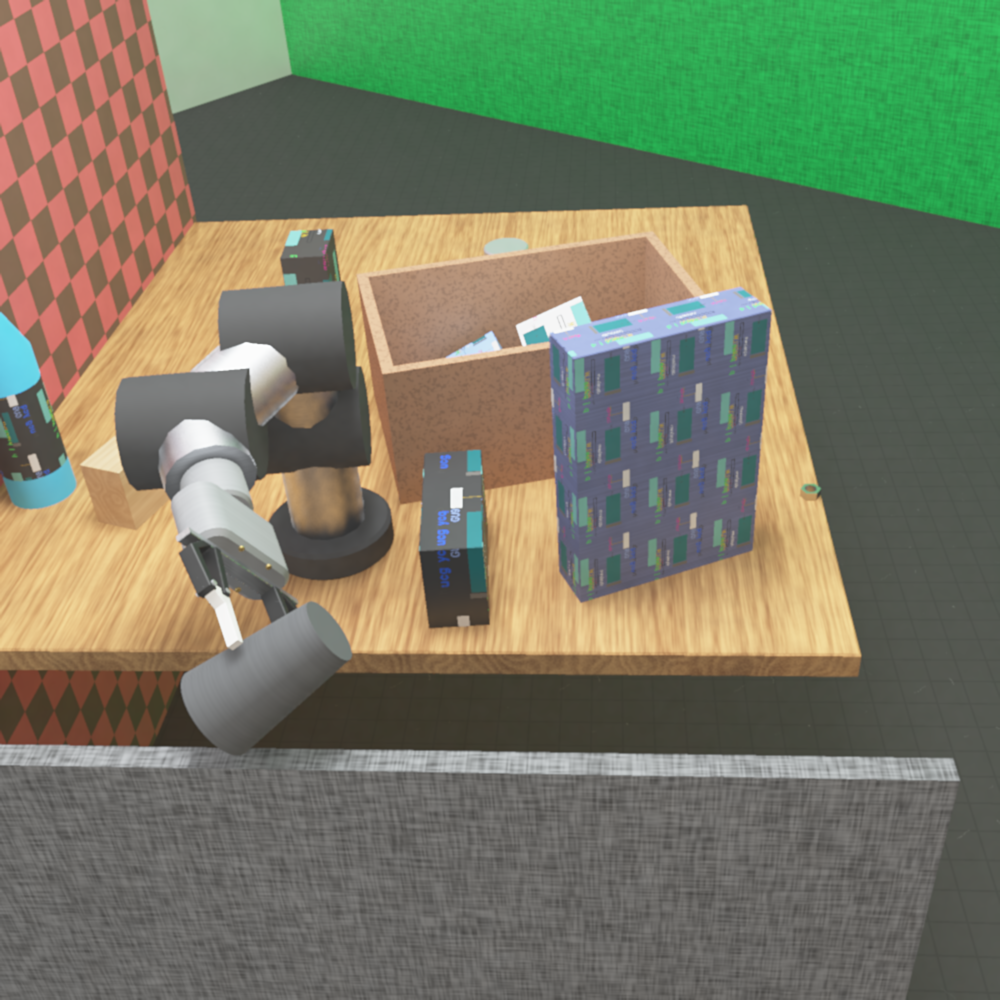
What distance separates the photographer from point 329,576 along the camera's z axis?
1.210m

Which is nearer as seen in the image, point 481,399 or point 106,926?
point 106,926

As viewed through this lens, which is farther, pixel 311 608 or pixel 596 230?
pixel 596 230

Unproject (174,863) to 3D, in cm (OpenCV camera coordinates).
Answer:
(-26.1, 29.1, 93.2)

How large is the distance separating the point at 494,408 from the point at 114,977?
2.195 ft

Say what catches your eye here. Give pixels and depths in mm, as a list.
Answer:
- nut (810,492): 1274 mm
- cup (264,677): 822 mm

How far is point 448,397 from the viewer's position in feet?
4.117

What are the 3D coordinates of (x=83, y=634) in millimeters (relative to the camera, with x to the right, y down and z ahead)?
(-420, 136, 1172)

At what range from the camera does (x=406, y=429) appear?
4.155 feet

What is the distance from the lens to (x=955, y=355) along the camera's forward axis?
270.4 centimetres

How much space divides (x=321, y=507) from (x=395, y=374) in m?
0.161

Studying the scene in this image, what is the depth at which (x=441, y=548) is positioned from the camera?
3.574 feet

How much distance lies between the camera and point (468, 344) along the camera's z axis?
1.503 m

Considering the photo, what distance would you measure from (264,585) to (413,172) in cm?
320.9

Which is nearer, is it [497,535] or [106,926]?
[106,926]

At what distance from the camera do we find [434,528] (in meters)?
1.115

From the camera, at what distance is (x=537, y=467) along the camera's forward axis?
4.367 feet

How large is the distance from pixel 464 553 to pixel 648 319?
27.5 centimetres
